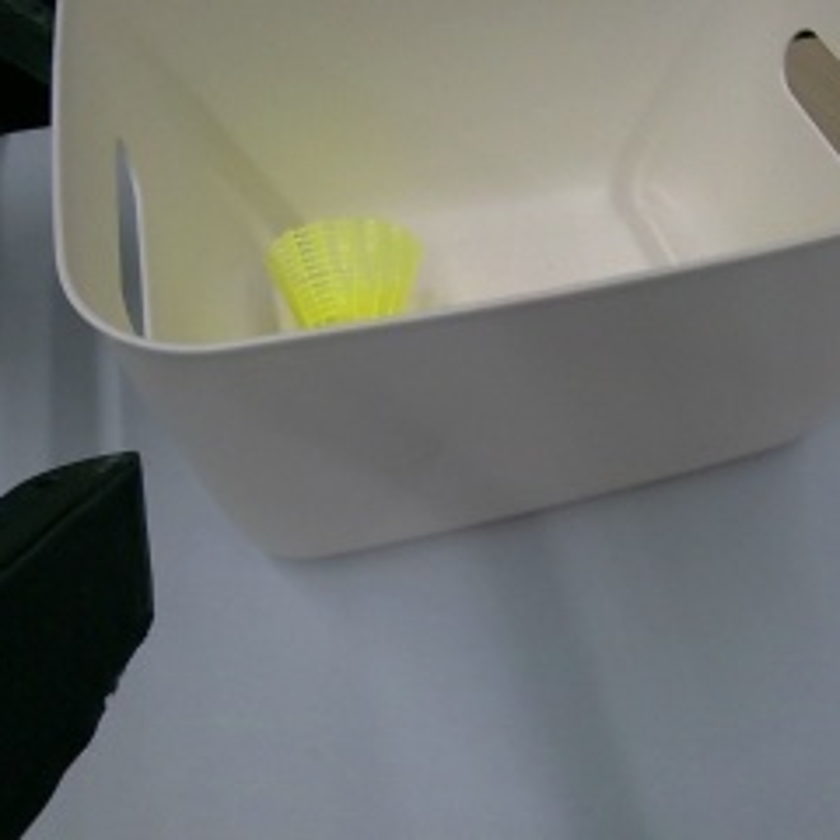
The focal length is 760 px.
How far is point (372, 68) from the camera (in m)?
0.31
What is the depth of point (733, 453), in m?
0.30
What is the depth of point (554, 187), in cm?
37.9
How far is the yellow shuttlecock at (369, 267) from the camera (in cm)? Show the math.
Actual size ≈ 6.1 cm
Endpoints: (277, 280), (419, 260)
Size in the image = √((419 - 277)² + (280 - 260)²) = 143 px
Depth = focal length · actual size / size in the image = 760 · 6.1 / 143 = 32.4 cm
